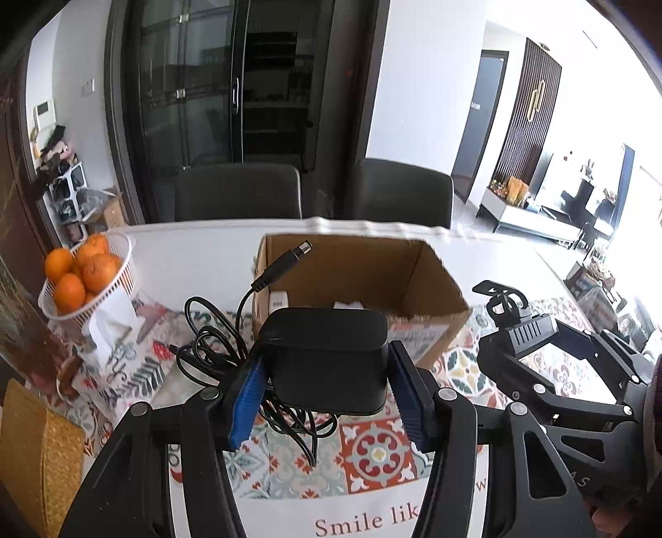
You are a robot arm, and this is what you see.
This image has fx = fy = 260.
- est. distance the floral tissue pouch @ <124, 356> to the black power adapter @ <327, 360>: 0.325 m
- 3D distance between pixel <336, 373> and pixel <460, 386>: 0.360 m
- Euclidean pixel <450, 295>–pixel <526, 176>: 3.221 m
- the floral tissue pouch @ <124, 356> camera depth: 0.252 m
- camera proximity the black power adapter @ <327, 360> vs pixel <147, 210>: the black power adapter @ <327, 360>
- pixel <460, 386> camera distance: 0.351 m
